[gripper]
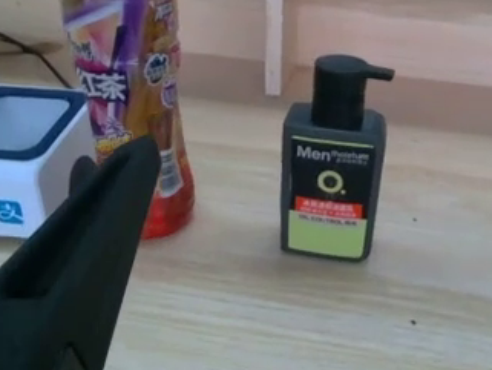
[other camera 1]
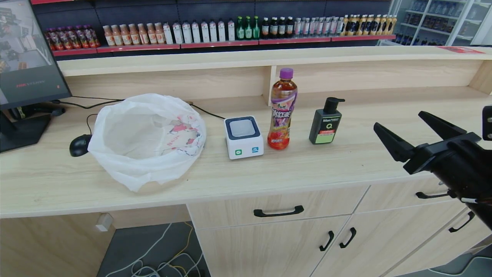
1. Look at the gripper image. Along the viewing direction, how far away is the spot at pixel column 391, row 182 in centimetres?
42.0
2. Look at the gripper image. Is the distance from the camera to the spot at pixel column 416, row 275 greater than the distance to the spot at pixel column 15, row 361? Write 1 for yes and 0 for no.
1
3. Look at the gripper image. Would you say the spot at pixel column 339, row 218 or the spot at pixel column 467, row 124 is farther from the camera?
spot at pixel column 467, row 124
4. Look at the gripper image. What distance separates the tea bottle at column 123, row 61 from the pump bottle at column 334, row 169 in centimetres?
13.8
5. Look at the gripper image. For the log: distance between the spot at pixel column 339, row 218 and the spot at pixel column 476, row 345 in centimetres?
11.3
